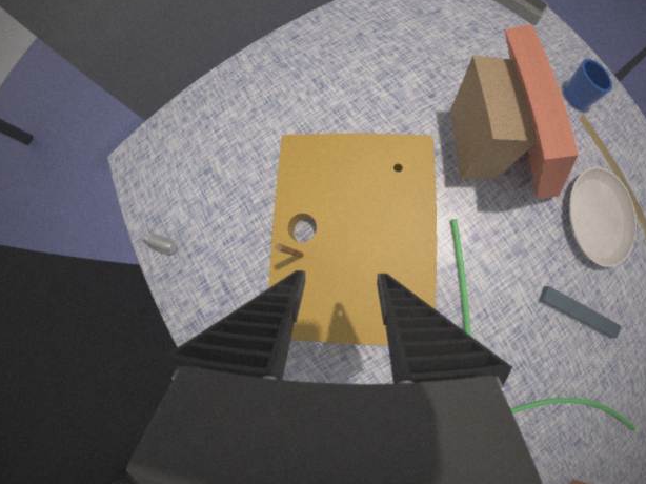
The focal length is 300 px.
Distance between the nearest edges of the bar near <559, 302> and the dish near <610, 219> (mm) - 45mm
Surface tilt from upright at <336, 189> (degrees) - 90°
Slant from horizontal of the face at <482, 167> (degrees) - 90°
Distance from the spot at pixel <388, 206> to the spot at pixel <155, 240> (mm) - 250mm
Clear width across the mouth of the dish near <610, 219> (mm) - 108mm
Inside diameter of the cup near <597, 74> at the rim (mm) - 41mm
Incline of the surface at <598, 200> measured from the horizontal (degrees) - 0°
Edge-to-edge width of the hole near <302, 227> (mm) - 27mm
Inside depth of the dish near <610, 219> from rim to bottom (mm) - 13mm
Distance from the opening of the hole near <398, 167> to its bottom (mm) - 16mm
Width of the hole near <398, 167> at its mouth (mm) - 9mm
